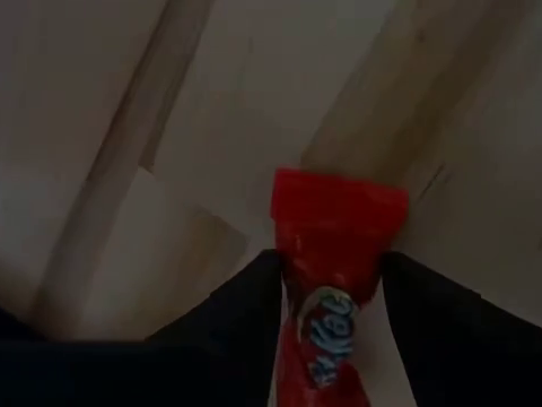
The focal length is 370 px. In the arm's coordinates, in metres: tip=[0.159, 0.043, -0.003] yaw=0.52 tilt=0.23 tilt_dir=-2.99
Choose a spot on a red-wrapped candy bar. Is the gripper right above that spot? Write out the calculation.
Red-wrapped candy bar: at (328, 295)
Going straight down, the gripper lands at: (336, 270)
Offset right in the picture ≈ 0.000 m
Offset up in the picture ≈ 0.000 m
Picture right, in the arm's axes = (cos(yaw), sin(yaw)) = (cos(0.52), sin(0.52)) = (0.868, 0.497)
Picture up, in the arm's axes = (-sin(yaw), cos(yaw)) = (-0.497, 0.868)
Move = offset right * picture right + offset up * picture up = 0.000 * (0.868, 0.497) + 0.000 * (-0.497, 0.868) = (0.000, 0.000) m
Goal = tip + move = (0.159, 0.043) + (0.000, 0.000) = (0.159, 0.043) m
Distance to move = sqrt(0.000^2 + 0.000^2) = 0.000 m
Lined up (within 0.02 m)? 0.000 < 0.02, so yes
